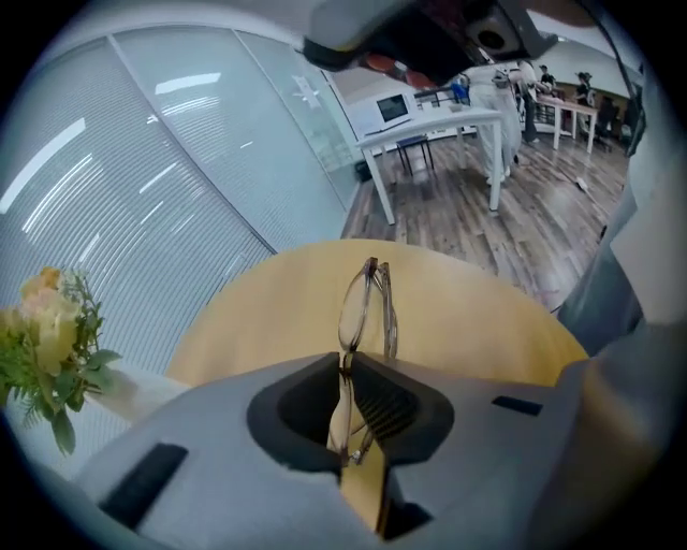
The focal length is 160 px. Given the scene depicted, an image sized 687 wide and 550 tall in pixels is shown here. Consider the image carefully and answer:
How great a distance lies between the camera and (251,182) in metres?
0.813

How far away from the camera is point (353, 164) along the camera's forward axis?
2.178 meters

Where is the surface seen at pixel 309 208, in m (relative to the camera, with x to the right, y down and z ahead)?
(-0.287, -0.533, 1.272)

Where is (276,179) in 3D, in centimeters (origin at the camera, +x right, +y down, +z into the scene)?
(-46.7, -64.2, 97.6)

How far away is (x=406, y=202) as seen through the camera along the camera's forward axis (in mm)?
1522

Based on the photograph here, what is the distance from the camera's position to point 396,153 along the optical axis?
8.566 ft

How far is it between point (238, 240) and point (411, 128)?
118.4 centimetres

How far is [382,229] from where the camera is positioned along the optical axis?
1.433 meters

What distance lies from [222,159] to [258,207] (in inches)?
13.51

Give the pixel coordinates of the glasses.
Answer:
(357, 306)

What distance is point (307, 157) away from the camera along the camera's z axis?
50.10 inches

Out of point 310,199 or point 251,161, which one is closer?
point 251,161

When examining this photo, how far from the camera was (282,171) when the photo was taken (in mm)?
1026

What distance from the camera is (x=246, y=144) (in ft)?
2.474

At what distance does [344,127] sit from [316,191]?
1.794 metres

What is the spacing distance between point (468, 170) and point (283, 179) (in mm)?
1992

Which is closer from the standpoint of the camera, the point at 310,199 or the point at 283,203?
the point at 283,203

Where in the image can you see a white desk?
(429, 125)

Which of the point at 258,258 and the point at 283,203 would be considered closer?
the point at 258,258
